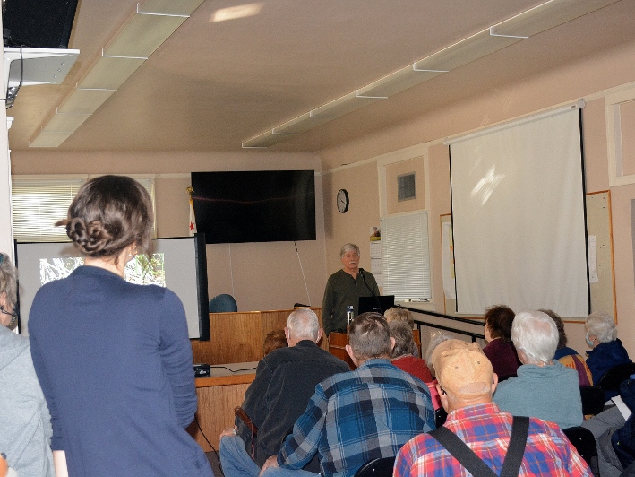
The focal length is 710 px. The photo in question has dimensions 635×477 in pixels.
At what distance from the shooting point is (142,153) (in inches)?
414

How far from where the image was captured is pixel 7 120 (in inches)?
102

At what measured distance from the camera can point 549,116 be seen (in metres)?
6.71

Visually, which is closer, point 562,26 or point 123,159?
point 562,26

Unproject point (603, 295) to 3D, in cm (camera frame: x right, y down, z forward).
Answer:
(251, 50, 626)

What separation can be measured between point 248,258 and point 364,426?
27.9 feet

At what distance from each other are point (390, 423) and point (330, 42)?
3.73 meters

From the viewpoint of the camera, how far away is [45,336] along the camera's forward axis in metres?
1.62

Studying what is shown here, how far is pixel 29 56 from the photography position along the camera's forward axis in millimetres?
2638

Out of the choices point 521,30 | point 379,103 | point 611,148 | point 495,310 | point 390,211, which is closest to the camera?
point 495,310

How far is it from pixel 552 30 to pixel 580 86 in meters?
1.17

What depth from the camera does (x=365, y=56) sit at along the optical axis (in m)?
5.95

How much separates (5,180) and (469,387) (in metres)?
1.71

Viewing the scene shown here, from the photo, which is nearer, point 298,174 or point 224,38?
point 224,38

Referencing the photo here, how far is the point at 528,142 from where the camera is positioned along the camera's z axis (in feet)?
22.9

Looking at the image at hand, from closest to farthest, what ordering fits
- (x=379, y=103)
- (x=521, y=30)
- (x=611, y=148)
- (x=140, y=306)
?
(x=140, y=306), (x=521, y=30), (x=611, y=148), (x=379, y=103)

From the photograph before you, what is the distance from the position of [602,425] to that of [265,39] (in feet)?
11.6

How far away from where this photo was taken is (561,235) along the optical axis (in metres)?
6.63

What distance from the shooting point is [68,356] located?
161cm

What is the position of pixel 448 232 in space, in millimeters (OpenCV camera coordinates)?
(1525, -68, 8306)

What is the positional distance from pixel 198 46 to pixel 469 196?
144 inches

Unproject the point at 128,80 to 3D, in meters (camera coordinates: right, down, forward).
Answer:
(-1.70, -1.42, 6.41)

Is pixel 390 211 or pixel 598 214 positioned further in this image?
pixel 390 211
